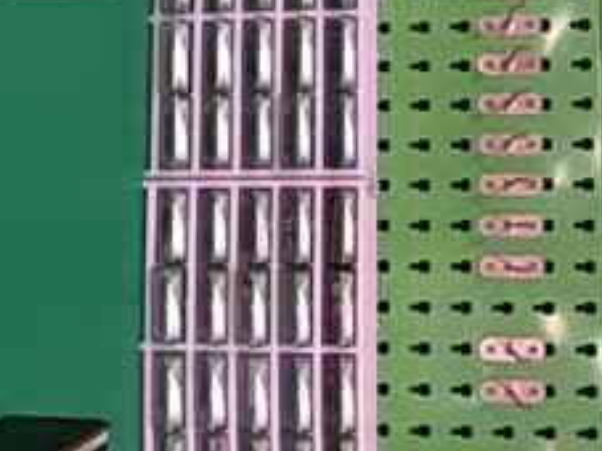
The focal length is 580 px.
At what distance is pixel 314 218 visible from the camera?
1.831 feet

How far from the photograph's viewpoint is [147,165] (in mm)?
606

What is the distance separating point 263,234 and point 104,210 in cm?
14.2

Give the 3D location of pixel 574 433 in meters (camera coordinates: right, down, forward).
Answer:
(0.323, 0.249, 0.645)

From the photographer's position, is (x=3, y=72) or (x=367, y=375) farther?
(x=367, y=375)

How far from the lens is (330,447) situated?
0.557 metres

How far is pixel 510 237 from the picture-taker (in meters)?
0.665

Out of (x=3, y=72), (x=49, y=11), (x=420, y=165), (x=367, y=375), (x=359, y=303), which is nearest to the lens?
(x=3, y=72)

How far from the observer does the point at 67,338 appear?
48.7 centimetres

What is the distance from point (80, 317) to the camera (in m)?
0.505

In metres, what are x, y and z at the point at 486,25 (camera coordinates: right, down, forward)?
(0.229, -0.249, 0.675)

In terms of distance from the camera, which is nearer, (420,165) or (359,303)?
(359,303)

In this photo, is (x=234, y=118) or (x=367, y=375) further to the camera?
(x=367, y=375)

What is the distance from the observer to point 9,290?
0.424 meters

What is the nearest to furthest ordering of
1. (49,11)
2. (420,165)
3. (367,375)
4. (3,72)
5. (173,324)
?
(3,72), (49,11), (173,324), (367,375), (420,165)

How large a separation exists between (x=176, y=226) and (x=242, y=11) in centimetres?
22.5

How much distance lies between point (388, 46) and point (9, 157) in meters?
0.451

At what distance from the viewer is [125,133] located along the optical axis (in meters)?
0.569

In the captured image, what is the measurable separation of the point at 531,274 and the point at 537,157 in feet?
0.465

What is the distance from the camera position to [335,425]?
555mm

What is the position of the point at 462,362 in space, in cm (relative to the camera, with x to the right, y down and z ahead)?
(19.5, 16.5, 67.5)

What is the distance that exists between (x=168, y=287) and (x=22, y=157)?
0.198 meters

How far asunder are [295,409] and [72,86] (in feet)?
1.142
